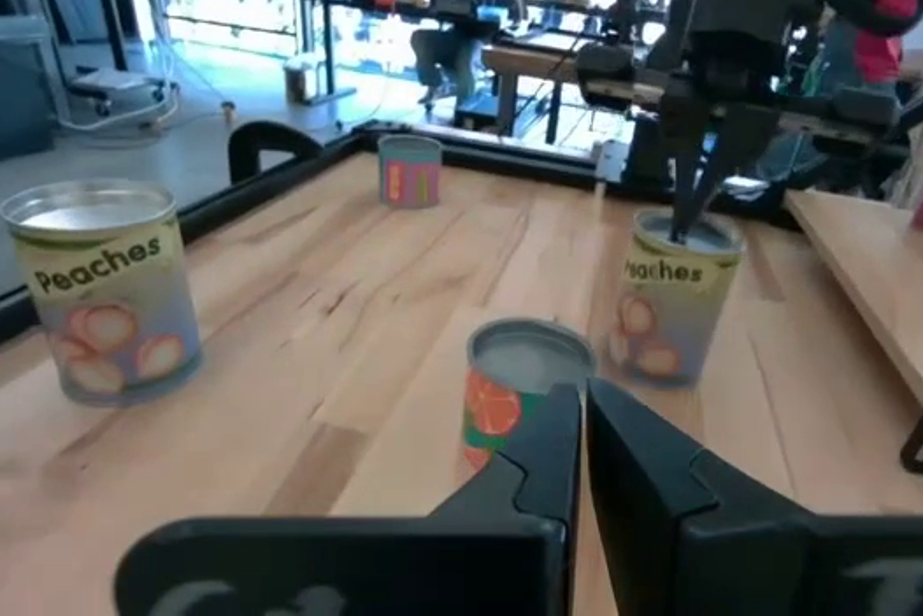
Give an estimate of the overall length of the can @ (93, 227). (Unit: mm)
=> 114
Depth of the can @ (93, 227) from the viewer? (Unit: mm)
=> 251
